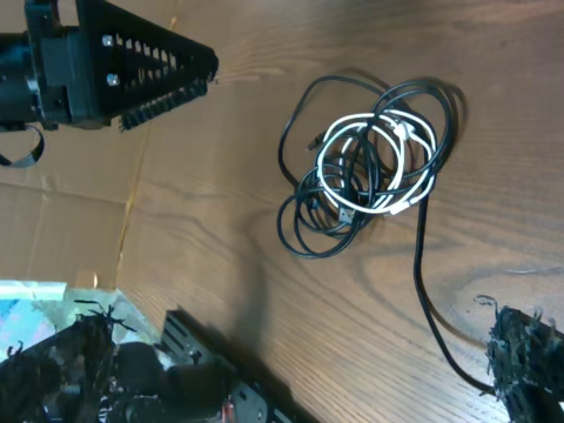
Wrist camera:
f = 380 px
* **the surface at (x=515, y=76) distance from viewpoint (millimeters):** 283
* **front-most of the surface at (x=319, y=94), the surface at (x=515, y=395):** surface at (x=515, y=395)
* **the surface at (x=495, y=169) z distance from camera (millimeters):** 284
